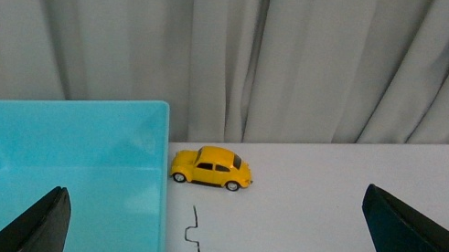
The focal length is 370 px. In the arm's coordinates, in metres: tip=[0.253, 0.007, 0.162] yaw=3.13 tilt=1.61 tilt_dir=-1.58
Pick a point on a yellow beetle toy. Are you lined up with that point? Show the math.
Yellow beetle toy: at (212, 169)
Going straight down, the gripper lands: below the picture
Error right in the picture ≈ 0.039 m
Error up in the picture ≈ 0.290 m
Picture right, in the arm's axes = (cos(yaw), sin(yaw)) = (cos(3.13), sin(3.13)) = (-1.000, 0.012)
Picture up, in the arm's axes = (-sin(yaw), cos(yaw)) = (-0.012, -1.000)
Move = error right * picture right + error up * picture up = 0.039 * (-1.000, 0.012) + 0.290 * (-0.012, -1.000) = (-0.042, -0.290) m
New position = tip + move = (0.253, 0.007) + (-0.042, -0.290) = (0.211, -0.283) m
Length of the move = sqrt((-0.042)^2 + (-0.290)^2) = 0.293 m
Lined up (within 0.02 m)? 0.293 >= 0.02, so no
